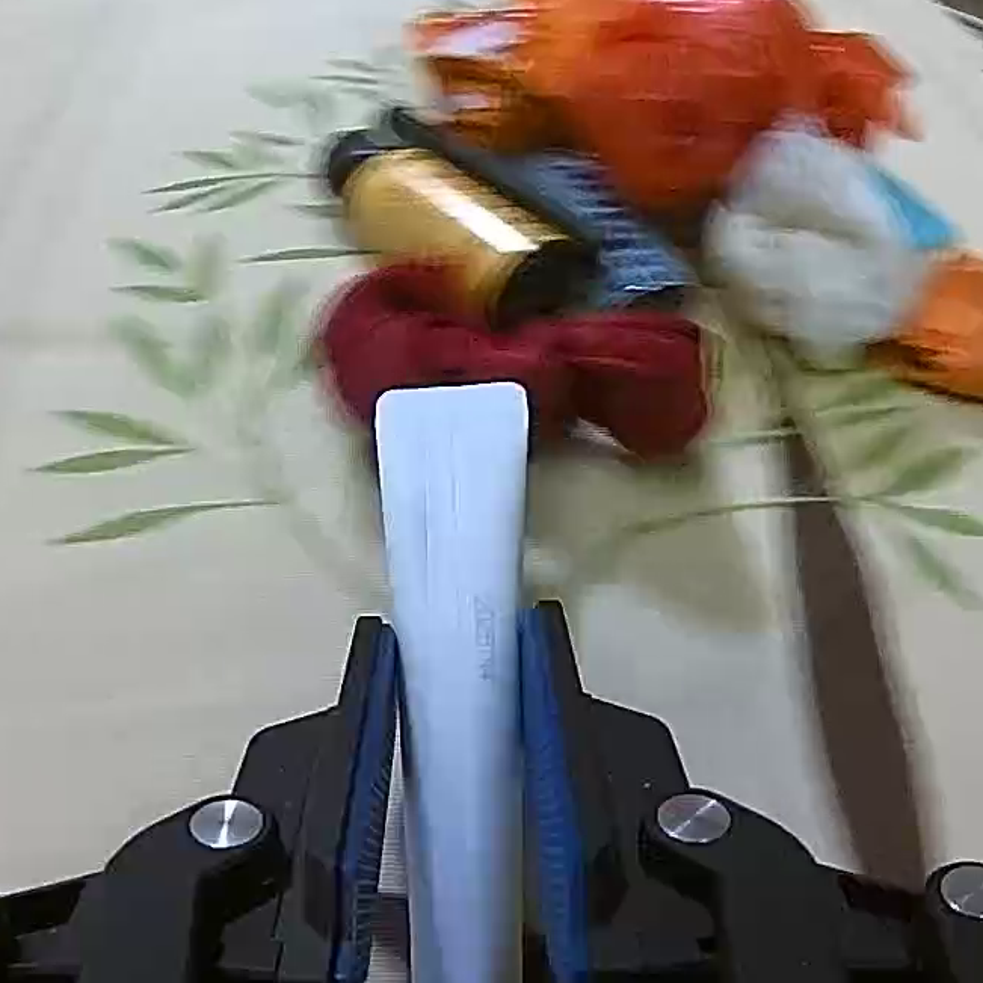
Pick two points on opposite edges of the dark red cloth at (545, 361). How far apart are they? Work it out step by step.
Physical span ≈ 6.6 cm
Endpoints: (320, 333), (703, 381)
Span in pixels = √((703 - 320)² + (381 - 333)²) = 386 px
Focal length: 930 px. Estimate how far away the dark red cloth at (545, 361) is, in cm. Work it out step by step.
Distance from the camera = focal length · physical span / span in pixels = 930 · 6.6 / 386 = 15.9 cm
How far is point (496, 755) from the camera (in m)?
0.113
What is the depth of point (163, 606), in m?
0.151
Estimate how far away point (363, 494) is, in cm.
16.6
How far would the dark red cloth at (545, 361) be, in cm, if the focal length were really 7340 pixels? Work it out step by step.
Distance from the camera = focal length · physical span / span in pixels = 7340 · 6.6 / 386 = 125.5 cm
